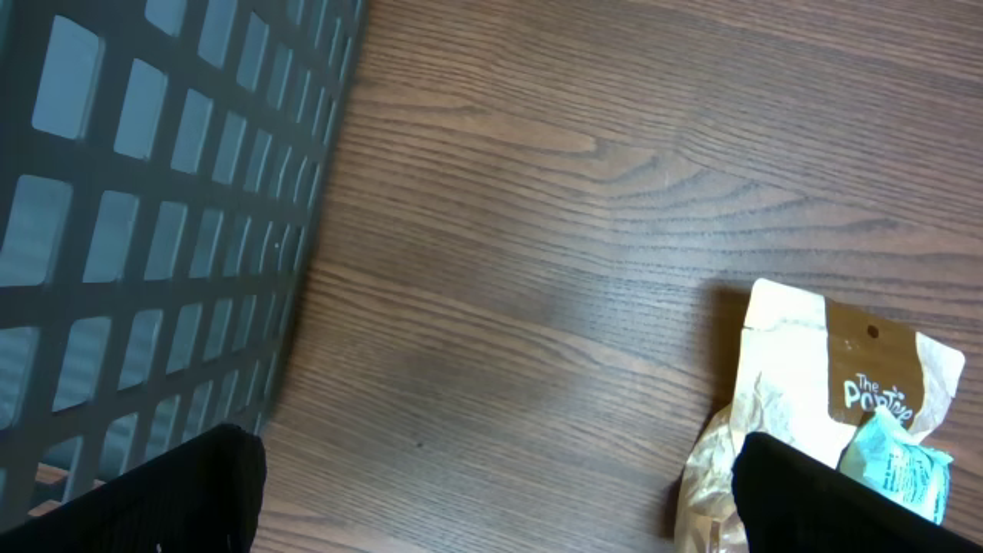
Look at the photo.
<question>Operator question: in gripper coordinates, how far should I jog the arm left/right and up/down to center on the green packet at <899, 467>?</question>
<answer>19 centimetres to the right, 11 centimetres down</answer>
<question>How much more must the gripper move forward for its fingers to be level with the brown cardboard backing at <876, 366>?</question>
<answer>14 centimetres</answer>
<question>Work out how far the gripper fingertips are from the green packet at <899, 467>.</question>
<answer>25 centimetres</answer>
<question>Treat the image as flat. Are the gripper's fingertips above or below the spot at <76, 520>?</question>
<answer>above</answer>
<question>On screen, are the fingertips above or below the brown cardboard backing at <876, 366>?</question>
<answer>below</answer>
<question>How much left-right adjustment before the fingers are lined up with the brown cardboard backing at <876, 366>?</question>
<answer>20 centimetres to the right</answer>
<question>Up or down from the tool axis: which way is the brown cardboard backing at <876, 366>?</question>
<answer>down</answer>
